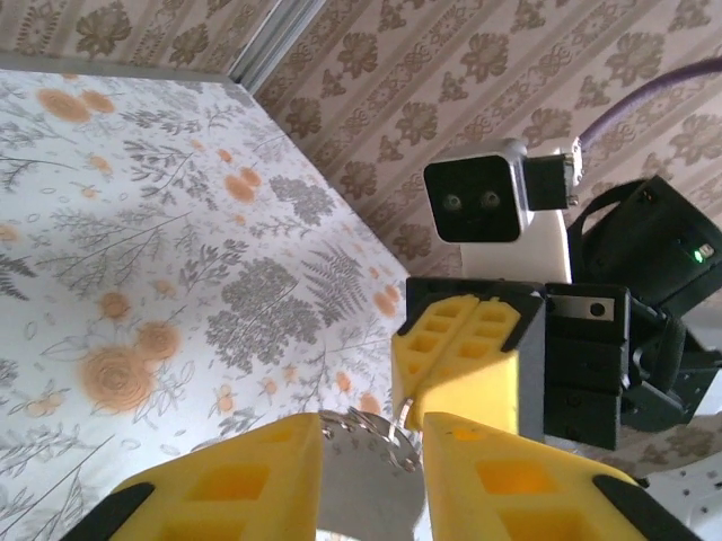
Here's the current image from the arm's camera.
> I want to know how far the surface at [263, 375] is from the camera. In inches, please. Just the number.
14.7
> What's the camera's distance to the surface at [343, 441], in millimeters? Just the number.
139
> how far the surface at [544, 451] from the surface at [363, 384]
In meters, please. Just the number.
0.404
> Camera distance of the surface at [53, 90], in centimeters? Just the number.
39.5
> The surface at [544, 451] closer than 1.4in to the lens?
no
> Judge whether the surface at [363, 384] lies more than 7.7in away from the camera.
yes
